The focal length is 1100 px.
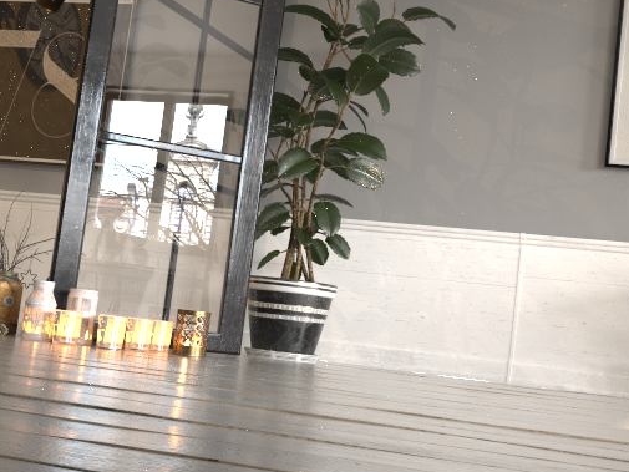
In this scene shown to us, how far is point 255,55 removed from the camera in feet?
12.3

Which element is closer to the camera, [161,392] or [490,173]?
[161,392]

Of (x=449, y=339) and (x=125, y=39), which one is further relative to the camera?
(x=449, y=339)

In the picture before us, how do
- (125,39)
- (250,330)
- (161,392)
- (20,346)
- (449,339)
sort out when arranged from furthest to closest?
1. (449,339)
2. (250,330)
3. (125,39)
4. (20,346)
5. (161,392)

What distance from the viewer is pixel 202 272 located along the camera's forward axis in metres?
3.67

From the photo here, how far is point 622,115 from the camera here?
4.27m

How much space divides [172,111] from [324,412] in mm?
2095

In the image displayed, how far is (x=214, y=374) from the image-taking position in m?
2.56

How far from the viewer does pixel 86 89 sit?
353cm

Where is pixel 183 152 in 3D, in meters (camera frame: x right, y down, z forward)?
(-0.43, -0.27, 3.65)

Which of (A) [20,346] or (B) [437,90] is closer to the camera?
(A) [20,346]

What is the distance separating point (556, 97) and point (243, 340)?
1.66 metres

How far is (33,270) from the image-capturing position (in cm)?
516

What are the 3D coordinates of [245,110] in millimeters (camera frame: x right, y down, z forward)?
(-230, -426, 3748)

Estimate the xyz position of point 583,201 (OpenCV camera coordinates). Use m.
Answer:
(1.07, -0.14, 4.31)

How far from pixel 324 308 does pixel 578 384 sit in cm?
103

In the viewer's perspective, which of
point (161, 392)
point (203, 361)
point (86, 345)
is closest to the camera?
point (161, 392)

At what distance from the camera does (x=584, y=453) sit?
5.04 feet

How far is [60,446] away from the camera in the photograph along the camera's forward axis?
1.04 m

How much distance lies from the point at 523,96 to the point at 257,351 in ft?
4.92

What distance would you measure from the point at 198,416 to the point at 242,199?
227cm

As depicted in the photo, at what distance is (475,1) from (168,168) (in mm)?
1657

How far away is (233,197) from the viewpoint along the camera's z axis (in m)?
3.72
